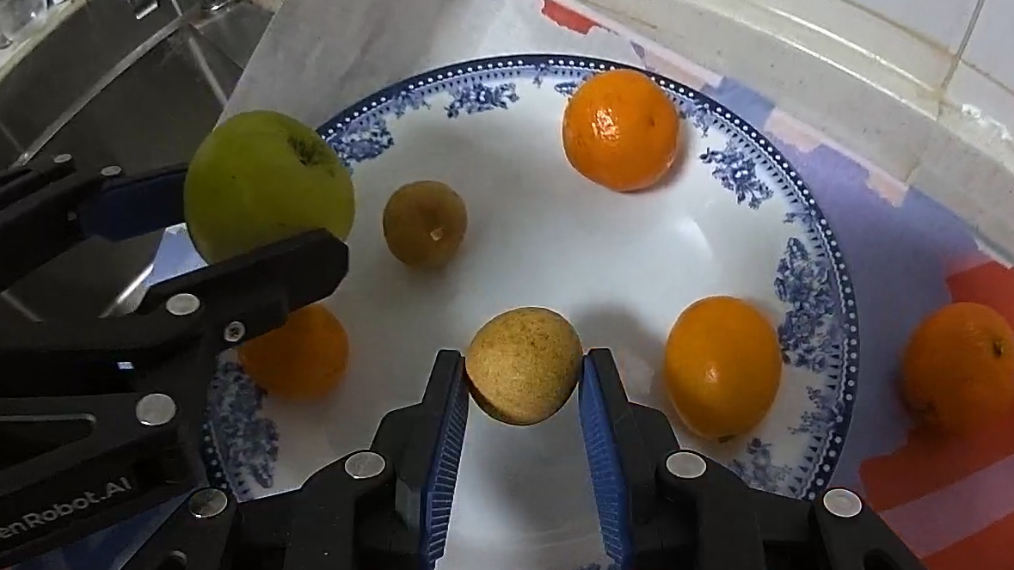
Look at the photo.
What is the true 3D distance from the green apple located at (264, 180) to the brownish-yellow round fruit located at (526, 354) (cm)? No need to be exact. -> 8 centimeters.
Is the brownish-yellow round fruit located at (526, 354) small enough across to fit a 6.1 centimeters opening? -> Yes.
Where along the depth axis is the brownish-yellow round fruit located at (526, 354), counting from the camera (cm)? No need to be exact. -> 11 centimeters.
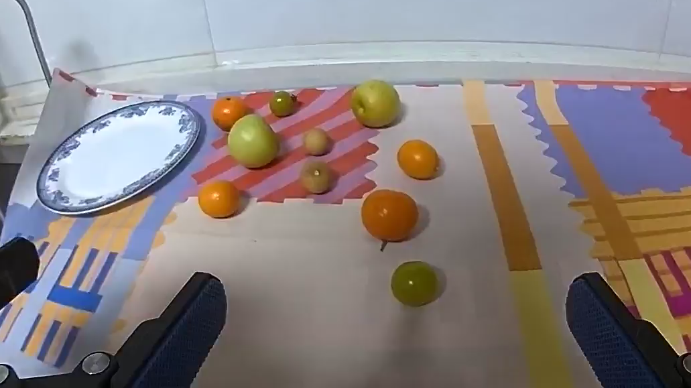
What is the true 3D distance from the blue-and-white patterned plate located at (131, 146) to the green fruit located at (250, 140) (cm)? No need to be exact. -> 19 centimeters.
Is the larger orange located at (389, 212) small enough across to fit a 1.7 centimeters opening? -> No.
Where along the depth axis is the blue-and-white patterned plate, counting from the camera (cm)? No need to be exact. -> 42 centimeters.
